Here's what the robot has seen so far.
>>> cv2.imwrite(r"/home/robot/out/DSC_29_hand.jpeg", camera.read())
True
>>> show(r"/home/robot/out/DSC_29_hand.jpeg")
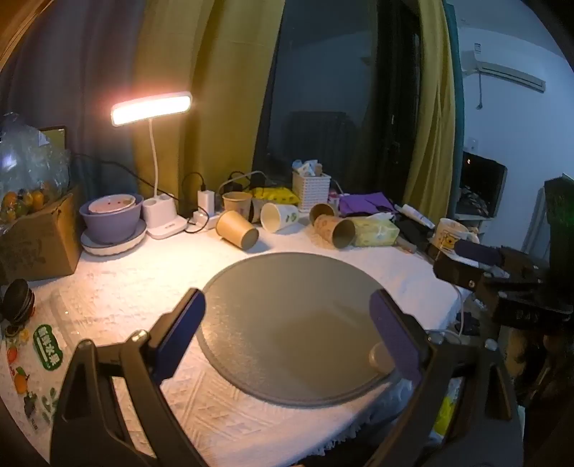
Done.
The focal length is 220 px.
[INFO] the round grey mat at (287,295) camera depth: 34.3 cm.
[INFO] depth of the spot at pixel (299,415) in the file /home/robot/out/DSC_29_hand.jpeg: 16.6 cm.
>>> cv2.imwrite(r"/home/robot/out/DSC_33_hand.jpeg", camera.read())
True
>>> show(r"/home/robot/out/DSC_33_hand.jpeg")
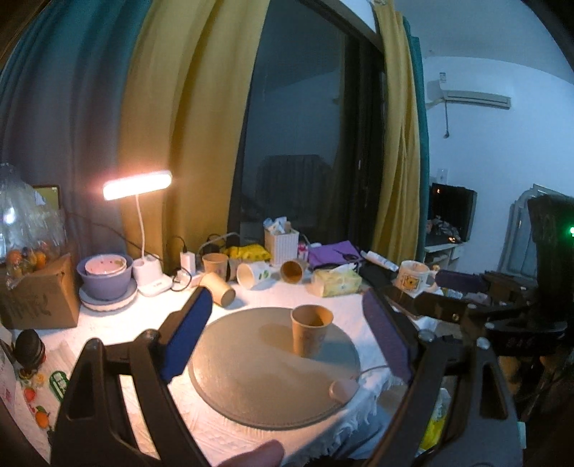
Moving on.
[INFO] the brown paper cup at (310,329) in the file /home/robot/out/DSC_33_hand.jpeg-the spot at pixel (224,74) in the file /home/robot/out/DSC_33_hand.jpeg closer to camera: The brown paper cup at (310,329) in the file /home/robot/out/DSC_33_hand.jpeg.
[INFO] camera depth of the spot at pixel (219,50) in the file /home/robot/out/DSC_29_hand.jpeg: 35.9 cm.
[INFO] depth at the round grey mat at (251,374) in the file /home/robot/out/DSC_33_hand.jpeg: 31.2 cm.
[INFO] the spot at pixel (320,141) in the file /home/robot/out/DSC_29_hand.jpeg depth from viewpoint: 89.2 cm.
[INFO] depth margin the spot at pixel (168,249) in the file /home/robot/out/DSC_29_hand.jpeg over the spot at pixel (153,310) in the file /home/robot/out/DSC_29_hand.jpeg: 16.0 cm.
